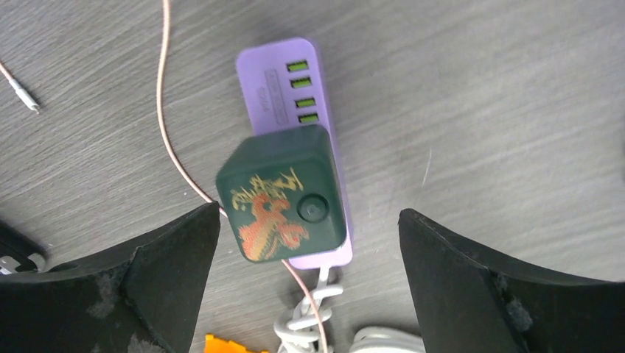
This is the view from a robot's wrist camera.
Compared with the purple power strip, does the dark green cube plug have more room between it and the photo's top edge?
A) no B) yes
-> B
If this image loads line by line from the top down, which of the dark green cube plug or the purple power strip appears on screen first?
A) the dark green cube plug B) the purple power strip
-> B
